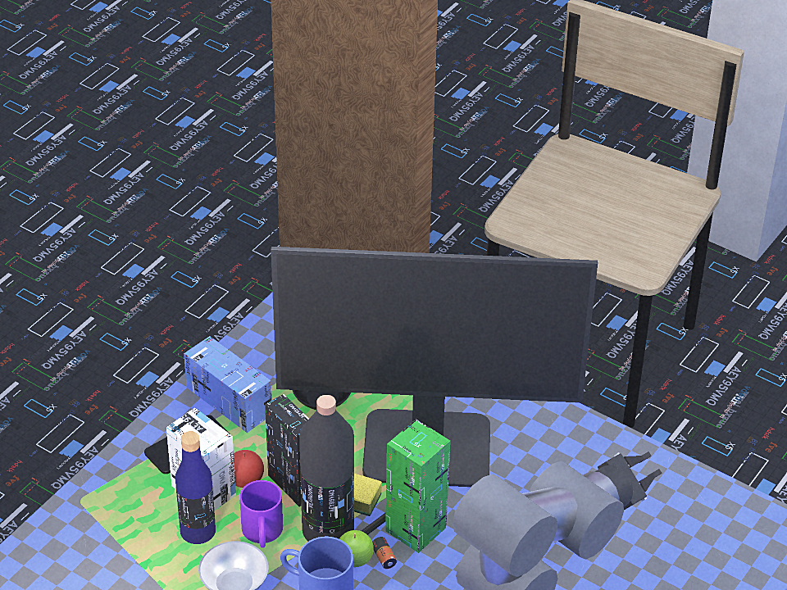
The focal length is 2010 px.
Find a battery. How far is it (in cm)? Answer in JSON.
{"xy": [384, 552], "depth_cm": 332.8}
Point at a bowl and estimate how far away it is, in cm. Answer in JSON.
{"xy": [234, 567], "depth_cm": 332.6}
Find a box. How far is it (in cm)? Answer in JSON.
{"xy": [227, 383], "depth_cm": 351.6}
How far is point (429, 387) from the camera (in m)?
3.42
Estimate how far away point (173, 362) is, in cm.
491.1
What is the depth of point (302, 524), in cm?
337.8
